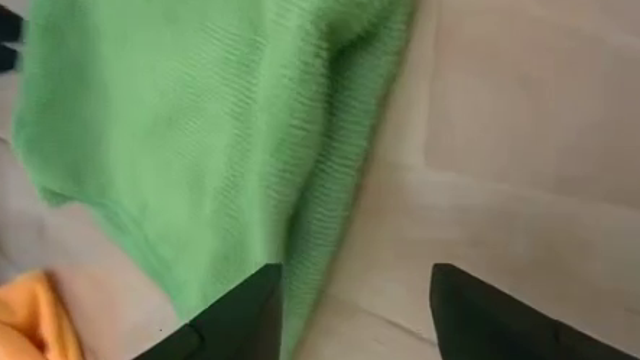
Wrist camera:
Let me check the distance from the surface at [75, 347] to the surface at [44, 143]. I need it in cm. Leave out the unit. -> 19.1
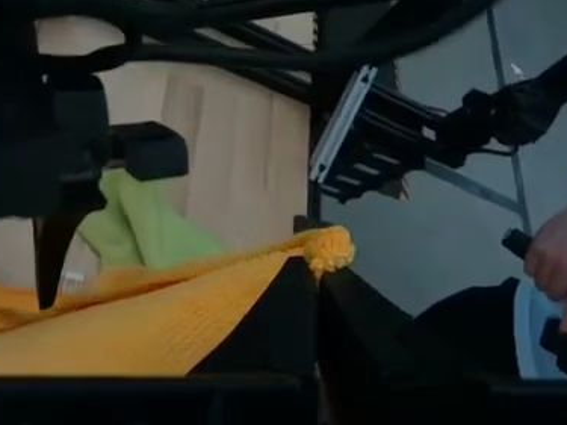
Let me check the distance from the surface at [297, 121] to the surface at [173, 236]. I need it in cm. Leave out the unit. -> 25.8
